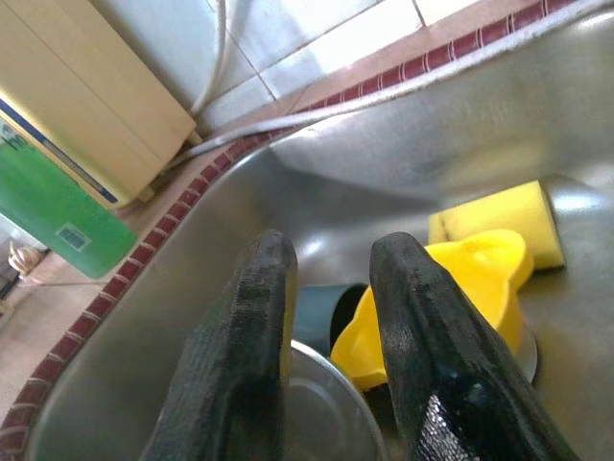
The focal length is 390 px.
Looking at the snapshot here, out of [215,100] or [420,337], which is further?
[215,100]

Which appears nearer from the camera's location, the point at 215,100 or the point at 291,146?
the point at 291,146

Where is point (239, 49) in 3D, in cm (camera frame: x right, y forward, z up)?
(-7.6, 42.9, 19.4)

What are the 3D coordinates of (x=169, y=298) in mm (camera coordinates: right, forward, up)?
(-130, 362, -71)

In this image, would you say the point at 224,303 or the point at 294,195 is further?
the point at 294,195

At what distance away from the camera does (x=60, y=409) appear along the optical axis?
0.277 meters

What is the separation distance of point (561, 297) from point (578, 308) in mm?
13

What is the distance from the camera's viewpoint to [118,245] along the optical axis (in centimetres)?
36.5

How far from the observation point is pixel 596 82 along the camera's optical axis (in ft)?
0.745

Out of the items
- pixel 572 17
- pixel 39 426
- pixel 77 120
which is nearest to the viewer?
pixel 572 17

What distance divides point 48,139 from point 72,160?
27mm

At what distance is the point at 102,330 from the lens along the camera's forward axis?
0.317 metres

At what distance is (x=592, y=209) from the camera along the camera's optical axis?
0.903 ft

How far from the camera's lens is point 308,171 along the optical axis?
39.7 centimetres

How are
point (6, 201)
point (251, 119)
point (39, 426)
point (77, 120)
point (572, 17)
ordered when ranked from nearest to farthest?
point (572, 17) → point (39, 426) → point (6, 201) → point (77, 120) → point (251, 119)

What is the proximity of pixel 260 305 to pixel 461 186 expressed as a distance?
306 millimetres

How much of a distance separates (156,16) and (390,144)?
1.034 feet

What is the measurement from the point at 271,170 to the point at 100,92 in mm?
205

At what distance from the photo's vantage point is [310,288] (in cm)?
32.1

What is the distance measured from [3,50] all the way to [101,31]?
0.352 ft

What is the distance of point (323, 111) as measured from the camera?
0.342 m

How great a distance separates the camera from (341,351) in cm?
25.5

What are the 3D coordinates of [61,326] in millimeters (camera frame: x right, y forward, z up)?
(-213, 331, -89)
